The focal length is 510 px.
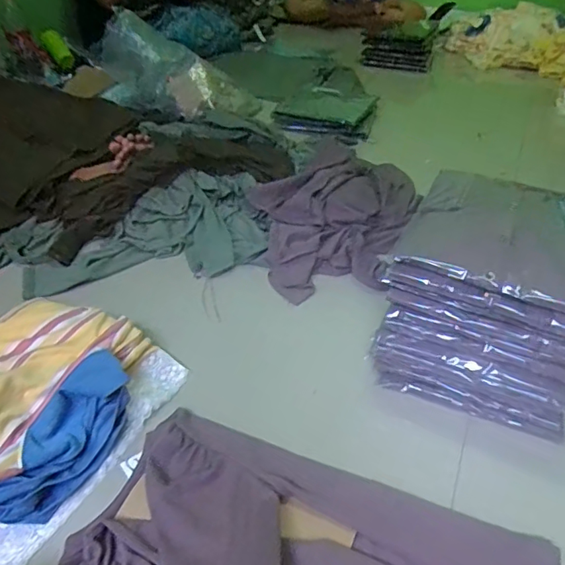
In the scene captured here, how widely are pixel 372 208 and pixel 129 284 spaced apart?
534 millimetres

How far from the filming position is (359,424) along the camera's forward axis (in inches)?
30.91

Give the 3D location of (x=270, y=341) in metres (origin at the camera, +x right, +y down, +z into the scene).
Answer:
(-0.020, 0.103, 0.885)

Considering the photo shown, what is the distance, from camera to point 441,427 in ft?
2.55

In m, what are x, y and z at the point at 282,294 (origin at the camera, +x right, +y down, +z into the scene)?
(-0.001, 0.022, 0.973)

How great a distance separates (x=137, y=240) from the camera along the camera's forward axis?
107.4 cm

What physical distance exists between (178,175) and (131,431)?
670mm

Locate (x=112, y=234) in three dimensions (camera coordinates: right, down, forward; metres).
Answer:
(-0.365, -0.103, 1.083)

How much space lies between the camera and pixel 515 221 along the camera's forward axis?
2.323ft

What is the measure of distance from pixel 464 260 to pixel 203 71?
1.24 metres

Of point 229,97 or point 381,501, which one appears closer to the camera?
point 381,501

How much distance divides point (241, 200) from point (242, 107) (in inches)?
22.99

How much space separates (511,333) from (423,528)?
272 mm

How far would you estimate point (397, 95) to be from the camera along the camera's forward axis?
7.305ft

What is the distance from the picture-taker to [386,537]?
609 mm

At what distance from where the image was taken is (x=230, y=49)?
7.958 ft

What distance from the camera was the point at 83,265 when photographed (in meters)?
1.02

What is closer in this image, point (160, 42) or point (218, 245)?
point (218, 245)

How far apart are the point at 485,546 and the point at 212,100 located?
138.7cm

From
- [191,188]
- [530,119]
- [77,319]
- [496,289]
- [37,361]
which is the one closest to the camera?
[496,289]

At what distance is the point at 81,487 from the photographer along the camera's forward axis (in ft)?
2.09

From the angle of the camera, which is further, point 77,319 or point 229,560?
point 77,319

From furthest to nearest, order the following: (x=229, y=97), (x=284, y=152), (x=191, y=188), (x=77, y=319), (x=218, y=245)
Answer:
(x=229, y=97) > (x=284, y=152) > (x=191, y=188) > (x=218, y=245) > (x=77, y=319)
